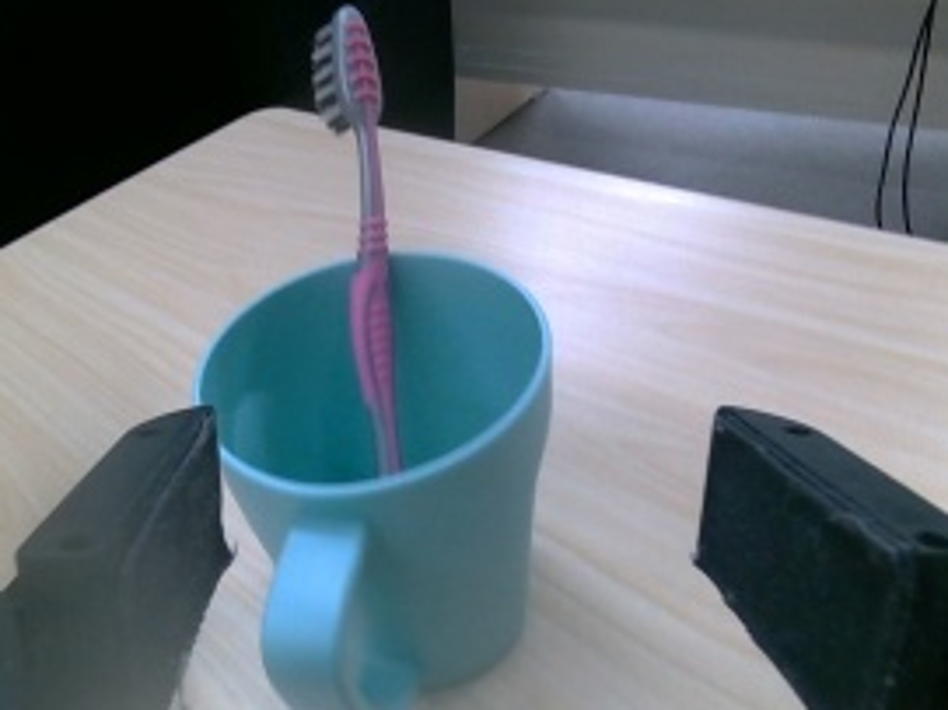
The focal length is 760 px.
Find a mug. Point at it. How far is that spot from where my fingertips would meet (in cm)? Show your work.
Where the fingertips would meet: pixel (454, 452), depth ≈ 11.2 cm
Mug: pixel (397, 547), depth ≈ 16.3 cm
Forward = object depth - fingertip depth = 16.3 - 11.2 = 5.1 cm
Right of the fingertips ≈ -0.8 cm
Down from the fingertips ≈ 2.3 cm
Total distance = √(forward² + right² + down²) = √(5.1² + (-0.8)² + 2.3²) = 5.7 cm
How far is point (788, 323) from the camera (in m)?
0.316
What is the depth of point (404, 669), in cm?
20.4
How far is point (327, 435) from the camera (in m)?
0.240
